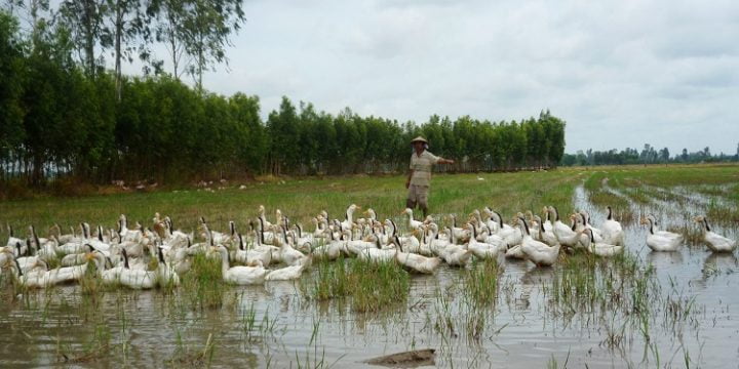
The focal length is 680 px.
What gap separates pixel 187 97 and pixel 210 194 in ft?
35.5

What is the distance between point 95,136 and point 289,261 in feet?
83.6

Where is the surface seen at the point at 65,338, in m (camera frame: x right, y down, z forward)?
(-3.26, 1.66, 7.33)

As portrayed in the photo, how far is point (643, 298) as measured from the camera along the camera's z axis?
8.33 metres

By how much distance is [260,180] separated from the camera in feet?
183

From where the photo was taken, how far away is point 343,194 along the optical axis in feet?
107

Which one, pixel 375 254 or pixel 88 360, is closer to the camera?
pixel 88 360

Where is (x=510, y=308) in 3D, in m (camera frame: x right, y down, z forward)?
(1.73, 1.52, 8.40)

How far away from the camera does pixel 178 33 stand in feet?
147

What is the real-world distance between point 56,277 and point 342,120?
64.6 m

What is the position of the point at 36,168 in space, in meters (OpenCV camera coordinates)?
(-15.95, -0.76, 32.75)

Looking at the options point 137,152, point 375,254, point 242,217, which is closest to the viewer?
point 375,254

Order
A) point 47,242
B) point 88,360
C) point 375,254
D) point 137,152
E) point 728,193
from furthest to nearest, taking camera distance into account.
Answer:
point 137,152 → point 728,193 → point 47,242 → point 375,254 → point 88,360

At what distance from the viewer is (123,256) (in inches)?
414

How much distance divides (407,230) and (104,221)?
8840 mm

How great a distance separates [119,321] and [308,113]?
6322 cm

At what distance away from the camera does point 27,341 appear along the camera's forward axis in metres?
7.25

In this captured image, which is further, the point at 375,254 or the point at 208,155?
the point at 208,155

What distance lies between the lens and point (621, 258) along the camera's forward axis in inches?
431

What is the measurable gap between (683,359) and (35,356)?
20.2ft

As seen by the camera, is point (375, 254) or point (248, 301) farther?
point (375, 254)

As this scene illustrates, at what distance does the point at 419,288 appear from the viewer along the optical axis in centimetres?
988

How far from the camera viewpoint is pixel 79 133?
32.1 metres
